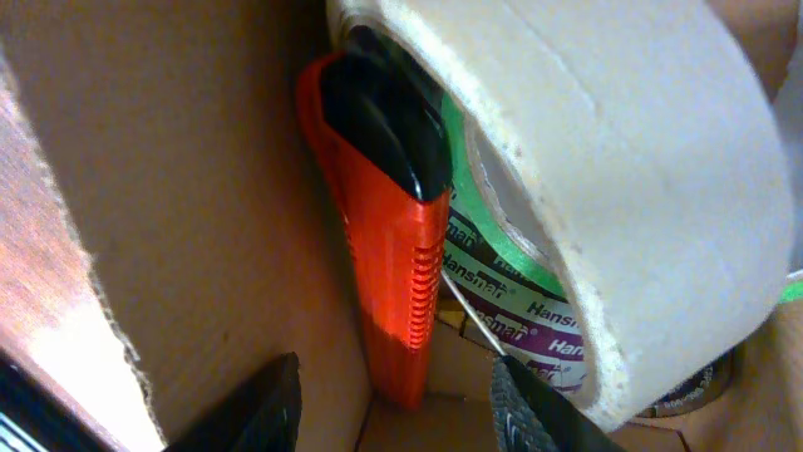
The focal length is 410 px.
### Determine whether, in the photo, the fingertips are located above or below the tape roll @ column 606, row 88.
below

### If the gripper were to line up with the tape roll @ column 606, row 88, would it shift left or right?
right

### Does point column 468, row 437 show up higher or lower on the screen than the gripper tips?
lower

